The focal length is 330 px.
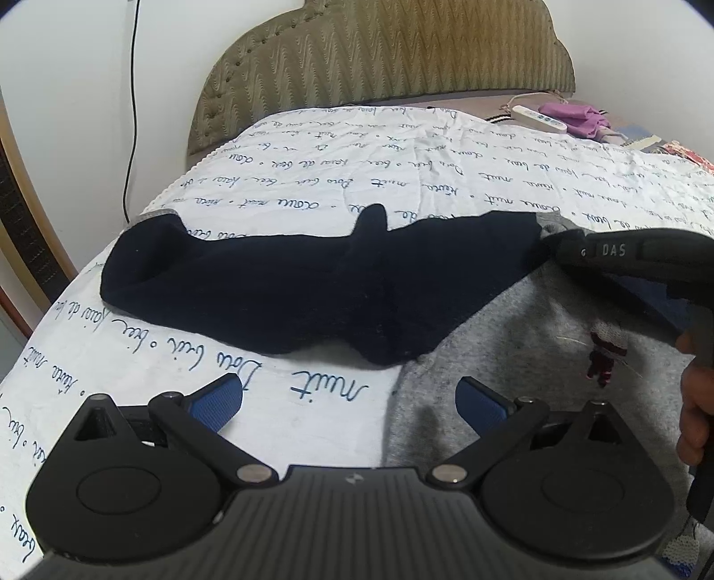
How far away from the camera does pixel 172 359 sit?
20.9 centimetres

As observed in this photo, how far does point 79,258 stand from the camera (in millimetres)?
675

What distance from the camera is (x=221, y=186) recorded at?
1.347 ft

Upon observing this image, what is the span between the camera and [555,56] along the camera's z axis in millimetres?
1199

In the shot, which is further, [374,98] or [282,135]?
[374,98]

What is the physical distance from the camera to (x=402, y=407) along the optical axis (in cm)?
17.3

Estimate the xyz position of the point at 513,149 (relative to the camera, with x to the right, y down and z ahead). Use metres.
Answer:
(0.264, -0.246, 0.462)

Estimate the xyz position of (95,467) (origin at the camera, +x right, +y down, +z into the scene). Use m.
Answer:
(-0.055, 0.036, 0.048)

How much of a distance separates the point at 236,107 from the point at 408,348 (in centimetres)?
80.6

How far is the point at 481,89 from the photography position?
109.7cm

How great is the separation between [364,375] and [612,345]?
0.18 metres

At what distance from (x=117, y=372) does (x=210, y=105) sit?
746 millimetres

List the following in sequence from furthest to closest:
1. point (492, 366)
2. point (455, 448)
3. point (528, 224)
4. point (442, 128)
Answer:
point (442, 128), point (528, 224), point (492, 366), point (455, 448)

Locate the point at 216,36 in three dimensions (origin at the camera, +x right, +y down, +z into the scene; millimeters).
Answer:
(-346, -664, 592)

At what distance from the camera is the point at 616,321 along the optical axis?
204 mm

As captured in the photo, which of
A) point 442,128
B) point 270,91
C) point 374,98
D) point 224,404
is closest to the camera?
point 224,404

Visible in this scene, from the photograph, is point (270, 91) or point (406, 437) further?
point (270, 91)

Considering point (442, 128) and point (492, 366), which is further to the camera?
point (442, 128)

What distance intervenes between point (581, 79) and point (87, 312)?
251.5cm

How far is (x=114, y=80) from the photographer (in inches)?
19.98

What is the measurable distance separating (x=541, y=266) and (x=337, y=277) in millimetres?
177

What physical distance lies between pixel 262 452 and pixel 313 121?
613 millimetres

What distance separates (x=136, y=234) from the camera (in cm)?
28.4
